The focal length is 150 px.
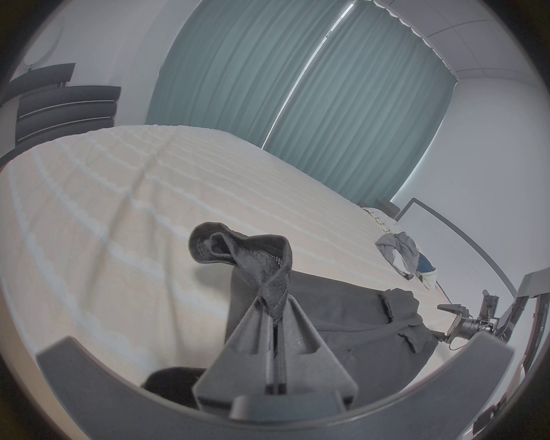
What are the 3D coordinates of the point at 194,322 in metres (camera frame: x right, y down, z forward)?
(-0.073, 0.095, 0.111)

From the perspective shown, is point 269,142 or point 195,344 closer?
point 195,344

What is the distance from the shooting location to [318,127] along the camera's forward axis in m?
1.334

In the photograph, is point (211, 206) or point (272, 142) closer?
point (211, 206)

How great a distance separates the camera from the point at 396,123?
45.65 inches

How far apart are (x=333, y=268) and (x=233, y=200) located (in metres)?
0.254

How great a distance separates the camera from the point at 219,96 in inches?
48.61

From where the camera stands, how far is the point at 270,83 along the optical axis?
1.151m

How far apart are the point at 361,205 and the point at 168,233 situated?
6.359 ft

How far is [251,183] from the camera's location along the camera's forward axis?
43.7 centimetres

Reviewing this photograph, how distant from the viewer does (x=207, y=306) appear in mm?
130

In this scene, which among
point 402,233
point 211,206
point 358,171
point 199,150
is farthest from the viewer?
point 358,171

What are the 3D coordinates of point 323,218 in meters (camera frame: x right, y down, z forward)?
(0.173, -0.005, 0.506)

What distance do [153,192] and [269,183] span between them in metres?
0.382

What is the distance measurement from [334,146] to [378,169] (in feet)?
2.044

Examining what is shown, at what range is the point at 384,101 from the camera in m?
1.073

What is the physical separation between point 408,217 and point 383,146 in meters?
0.822

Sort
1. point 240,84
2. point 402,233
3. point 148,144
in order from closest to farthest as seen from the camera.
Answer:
1. point 148,144
2. point 402,233
3. point 240,84

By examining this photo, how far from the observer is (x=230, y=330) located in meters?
0.123

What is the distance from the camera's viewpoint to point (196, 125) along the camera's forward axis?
1.400 meters

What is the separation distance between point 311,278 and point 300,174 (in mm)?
997

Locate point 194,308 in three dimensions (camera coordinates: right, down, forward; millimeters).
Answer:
(-77, 86, 122)
